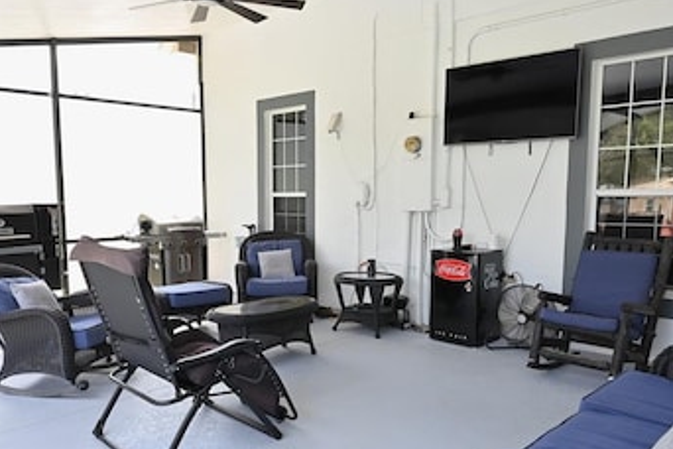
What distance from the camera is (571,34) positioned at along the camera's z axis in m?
4.99

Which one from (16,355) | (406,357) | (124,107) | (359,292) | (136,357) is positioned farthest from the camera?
(124,107)

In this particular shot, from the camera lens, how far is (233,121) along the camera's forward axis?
769 centimetres

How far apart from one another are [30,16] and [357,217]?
3.73 meters

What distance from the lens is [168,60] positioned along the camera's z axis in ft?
25.8

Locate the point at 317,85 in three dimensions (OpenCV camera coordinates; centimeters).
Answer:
(-22, -146, 680)

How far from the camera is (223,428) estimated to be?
340cm

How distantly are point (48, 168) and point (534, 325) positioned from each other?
17.4 feet

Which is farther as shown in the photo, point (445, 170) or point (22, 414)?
point (445, 170)

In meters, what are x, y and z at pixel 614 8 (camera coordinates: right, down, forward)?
(1.99, -1.53, 4.77)

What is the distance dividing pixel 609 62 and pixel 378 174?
2266 millimetres

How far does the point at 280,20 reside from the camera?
7090mm

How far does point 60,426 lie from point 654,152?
439 cm

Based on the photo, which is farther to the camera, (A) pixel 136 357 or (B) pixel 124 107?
(B) pixel 124 107

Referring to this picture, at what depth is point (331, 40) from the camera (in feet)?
21.8

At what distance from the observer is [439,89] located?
5800 mm

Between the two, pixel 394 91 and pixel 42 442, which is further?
pixel 394 91

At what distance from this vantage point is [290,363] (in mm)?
4804

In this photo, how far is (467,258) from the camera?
17.2ft

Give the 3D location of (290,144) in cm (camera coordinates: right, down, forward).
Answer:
(-55, -90, 724)

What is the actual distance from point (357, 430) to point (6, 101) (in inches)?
213

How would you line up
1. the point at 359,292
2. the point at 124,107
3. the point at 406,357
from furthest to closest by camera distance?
the point at 124,107
the point at 359,292
the point at 406,357

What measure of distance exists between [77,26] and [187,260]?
2.81 m
